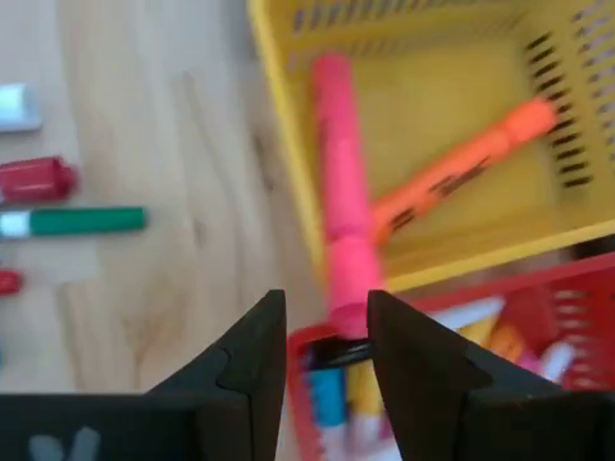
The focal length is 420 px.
What sign is the yellow bin at column 455, row 58's horizontal offset from centre if rightward counts as positive, positive or negative?
(A) positive (B) negative

(A)

Taking min over x of the image's centre point and the yellow bin at column 455, row 58, which would be picked, the object or the centre?
(A) the object (B) the centre

(B)

